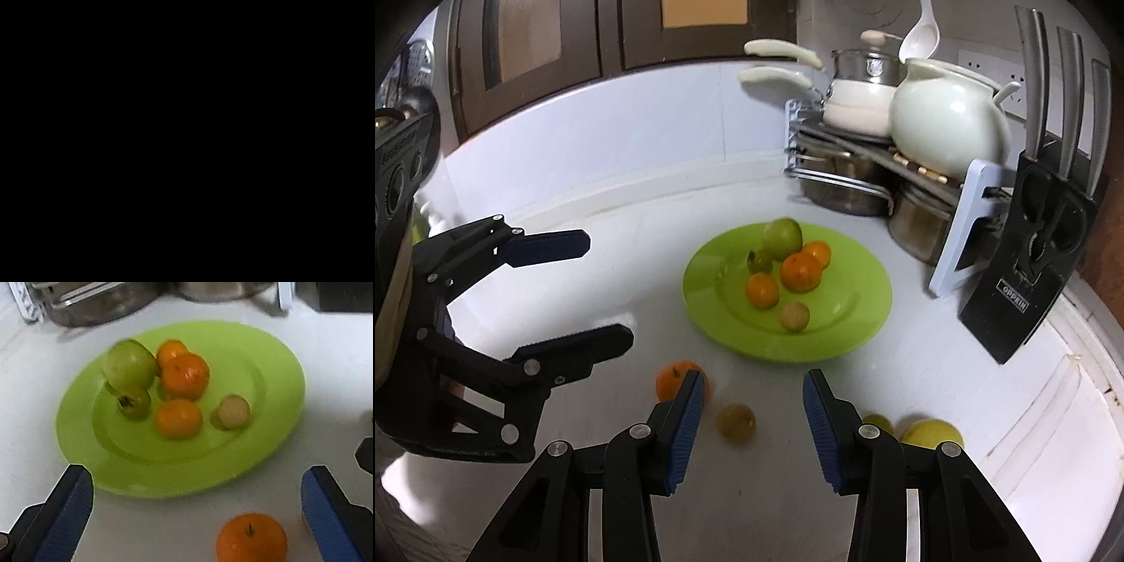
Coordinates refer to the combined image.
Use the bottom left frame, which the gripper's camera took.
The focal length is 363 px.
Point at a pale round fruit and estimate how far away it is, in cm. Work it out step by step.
Pixel: (232, 412)
Endpoints: (224, 430), (243, 397)
Size in the image = sqrt((243 - 224)^2 + (430 - 397)^2) = 38 px
Physical size ≈ 2.9 cm
Depth = focal length * physical size / size in the image = 363 * 2.9 / 38 = 27.7 cm
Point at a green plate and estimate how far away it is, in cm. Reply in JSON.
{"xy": [260, 449], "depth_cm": 25.0}
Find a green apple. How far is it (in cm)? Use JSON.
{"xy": [129, 363], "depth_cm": 32.3}
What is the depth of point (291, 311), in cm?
42.7
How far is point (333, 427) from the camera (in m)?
0.27
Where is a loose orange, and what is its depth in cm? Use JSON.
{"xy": [252, 546], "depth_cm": 17.7}
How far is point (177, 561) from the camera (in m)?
0.21
